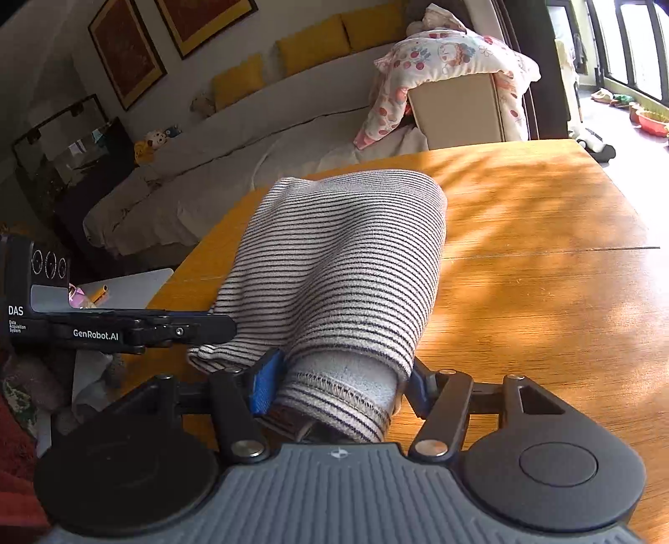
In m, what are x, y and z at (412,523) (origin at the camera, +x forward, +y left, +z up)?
(0.036, -0.011, -0.037)

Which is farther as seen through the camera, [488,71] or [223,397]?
[488,71]

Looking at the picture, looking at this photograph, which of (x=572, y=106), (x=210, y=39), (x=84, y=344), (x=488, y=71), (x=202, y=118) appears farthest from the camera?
(x=202, y=118)

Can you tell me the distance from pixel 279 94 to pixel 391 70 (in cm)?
101.6

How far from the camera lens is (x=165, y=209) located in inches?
53.14

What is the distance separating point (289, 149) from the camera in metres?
1.075

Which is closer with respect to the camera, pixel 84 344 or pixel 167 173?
pixel 84 344

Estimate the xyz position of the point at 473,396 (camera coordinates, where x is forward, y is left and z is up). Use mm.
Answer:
(84, -40, -34)

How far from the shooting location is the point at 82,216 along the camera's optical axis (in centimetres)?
176.5

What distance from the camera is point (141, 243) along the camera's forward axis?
1.606 m

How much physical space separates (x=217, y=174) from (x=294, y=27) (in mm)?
935

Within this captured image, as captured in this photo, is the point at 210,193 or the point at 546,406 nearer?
the point at 546,406

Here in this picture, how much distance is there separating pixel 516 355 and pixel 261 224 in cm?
18.1

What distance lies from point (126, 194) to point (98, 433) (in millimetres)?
2532

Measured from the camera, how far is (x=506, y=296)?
19.5 centimetres

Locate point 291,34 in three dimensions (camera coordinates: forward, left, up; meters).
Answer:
(1.290, 0.261, 1.354)

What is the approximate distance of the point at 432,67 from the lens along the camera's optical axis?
59.5cm

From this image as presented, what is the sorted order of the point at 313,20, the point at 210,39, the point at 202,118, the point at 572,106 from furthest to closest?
the point at 202,118 → the point at 210,39 → the point at 313,20 → the point at 572,106

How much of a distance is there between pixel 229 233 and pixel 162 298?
0.470 feet

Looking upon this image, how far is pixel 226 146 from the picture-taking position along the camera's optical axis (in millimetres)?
1714

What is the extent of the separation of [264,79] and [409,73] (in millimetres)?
1283

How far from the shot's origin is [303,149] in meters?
1.025

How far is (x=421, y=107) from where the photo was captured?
2.311ft
